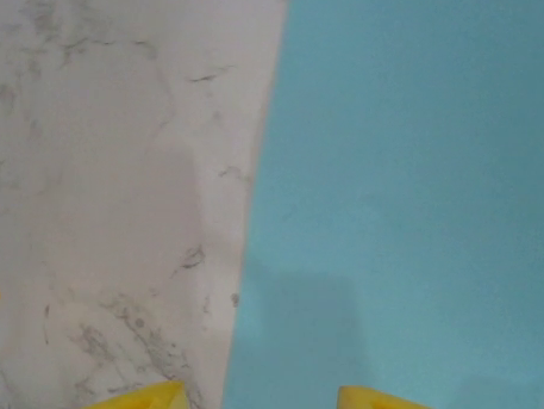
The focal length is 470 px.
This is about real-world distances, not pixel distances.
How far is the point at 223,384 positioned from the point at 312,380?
4.0cm

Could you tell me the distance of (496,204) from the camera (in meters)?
0.12

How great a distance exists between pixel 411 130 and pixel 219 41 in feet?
0.28

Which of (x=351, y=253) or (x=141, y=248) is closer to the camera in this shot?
(x=351, y=253)

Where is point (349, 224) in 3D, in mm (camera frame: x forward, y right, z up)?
(147, 24, -6)

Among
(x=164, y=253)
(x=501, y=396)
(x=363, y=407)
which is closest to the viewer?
(x=363, y=407)

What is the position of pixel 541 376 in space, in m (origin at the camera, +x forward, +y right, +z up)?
(0.114, 0.066, -0.042)

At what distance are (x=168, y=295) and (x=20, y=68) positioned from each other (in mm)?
180

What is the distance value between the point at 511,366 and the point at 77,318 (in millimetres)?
196

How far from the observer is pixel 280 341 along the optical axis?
0.16m

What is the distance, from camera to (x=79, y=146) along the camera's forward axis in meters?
0.24

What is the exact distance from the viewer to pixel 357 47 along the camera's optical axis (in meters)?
0.15

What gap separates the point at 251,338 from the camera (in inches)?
6.56

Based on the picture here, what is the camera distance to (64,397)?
235 mm

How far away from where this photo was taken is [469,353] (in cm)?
12.4

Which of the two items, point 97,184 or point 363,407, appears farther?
point 97,184

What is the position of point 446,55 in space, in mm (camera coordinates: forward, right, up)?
(132, 48, 41)

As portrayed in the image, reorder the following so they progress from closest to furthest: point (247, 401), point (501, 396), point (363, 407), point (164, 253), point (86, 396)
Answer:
point (363, 407) → point (501, 396) → point (247, 401) → point (164, 253) → point (86, 396)

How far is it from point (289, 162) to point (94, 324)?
0.436ft

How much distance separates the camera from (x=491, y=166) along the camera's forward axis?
0.407 feet

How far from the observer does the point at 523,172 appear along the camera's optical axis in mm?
119

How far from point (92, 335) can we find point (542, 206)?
0.20 m
